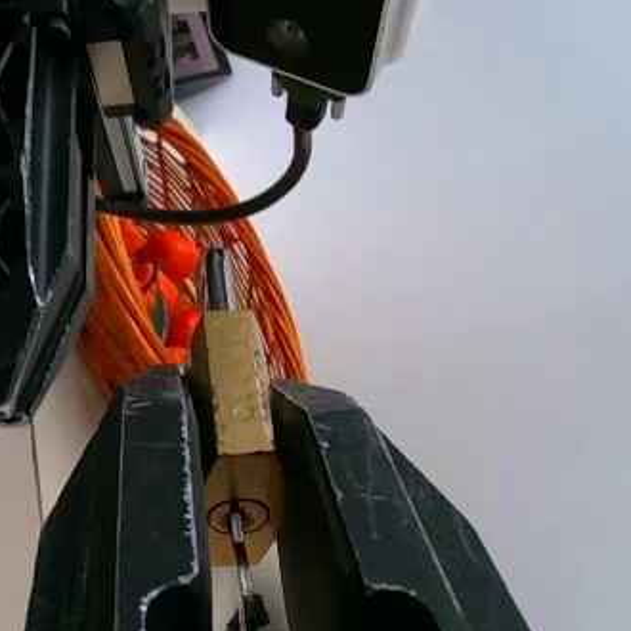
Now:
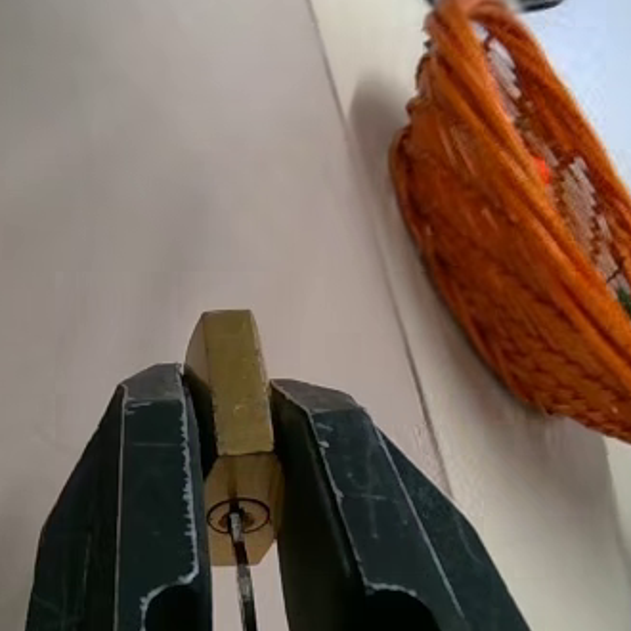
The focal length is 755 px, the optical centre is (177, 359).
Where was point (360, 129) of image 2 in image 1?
hidden
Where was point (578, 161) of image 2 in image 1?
[238, 243]
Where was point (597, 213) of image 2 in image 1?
[251, 286]
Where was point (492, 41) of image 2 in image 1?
[172, 137]
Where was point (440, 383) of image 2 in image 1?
[70, 432]
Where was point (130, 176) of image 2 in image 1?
out of view
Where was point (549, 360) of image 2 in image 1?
hidden
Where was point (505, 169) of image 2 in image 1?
[111, 271]
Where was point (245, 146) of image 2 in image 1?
out of view
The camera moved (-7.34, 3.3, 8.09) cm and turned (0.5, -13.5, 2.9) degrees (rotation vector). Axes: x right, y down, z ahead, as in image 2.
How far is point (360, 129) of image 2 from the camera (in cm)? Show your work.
Same point in image 1: hidden, so can't triangulate
Depth by eye ~ 38.6 cm
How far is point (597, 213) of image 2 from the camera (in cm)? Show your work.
Same point in image 1: (251, 286)
Lens distortion: small
Without the rotation = (251, 286) rotated by (-0.5, 13.5, -2.9) degrees = (434, 281)
Shift in x = 434 - 597 = -163 px
Pixels from centre = 434 - 177 = 257 px
Depth = (focal length * move right - pixels from centre * move ahead) / shift = (755 * (-7.34) - 257 * 8.09) / (-163) = (-5541.7 - 2079.13) / (-163) = -7620.83 / (-163) = 46.8 cm
